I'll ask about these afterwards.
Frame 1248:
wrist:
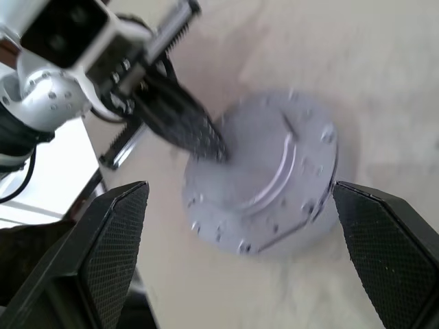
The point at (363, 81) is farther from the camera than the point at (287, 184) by 2.1 cm.
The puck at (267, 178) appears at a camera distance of 14.2 cm.
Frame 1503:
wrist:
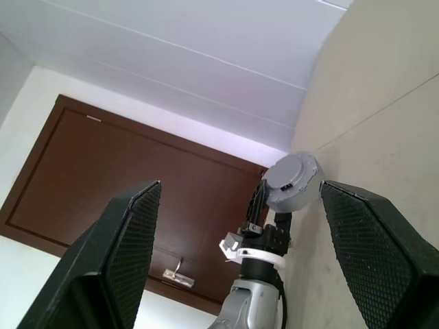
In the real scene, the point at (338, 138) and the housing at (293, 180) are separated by 10.1 cm, point to point.
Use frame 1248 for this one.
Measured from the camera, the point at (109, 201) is 7.5 cm away.
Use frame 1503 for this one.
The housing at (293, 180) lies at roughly 34.6 cm from the camera.
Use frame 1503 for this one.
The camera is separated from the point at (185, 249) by 116.5 cm.
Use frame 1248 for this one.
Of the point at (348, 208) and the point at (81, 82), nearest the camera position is the point at (348, 208).
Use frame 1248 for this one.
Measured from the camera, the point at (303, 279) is 14.3 cm away.
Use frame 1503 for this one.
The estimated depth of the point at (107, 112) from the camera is 128.2 cm.
